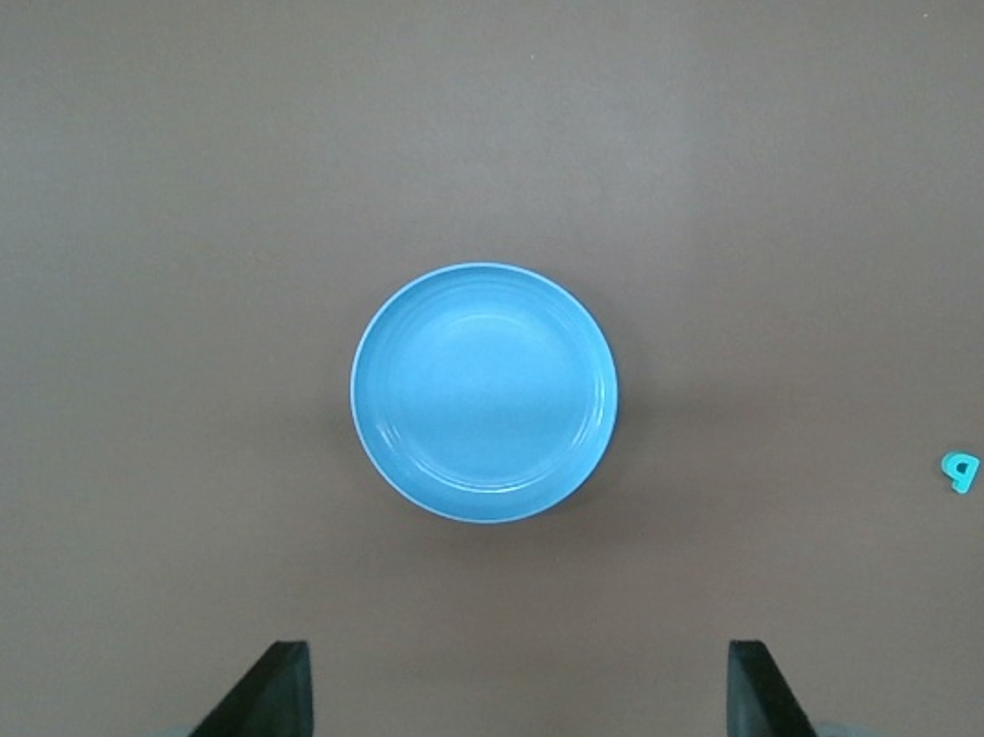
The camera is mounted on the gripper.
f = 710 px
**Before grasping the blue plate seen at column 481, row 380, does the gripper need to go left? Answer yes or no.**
Yes

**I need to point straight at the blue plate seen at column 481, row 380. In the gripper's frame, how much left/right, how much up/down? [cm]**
5.5 cm to the left, then 3.6 cm up

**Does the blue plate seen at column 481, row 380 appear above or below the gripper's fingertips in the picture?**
Above

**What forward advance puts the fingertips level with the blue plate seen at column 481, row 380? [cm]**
38.1 cm

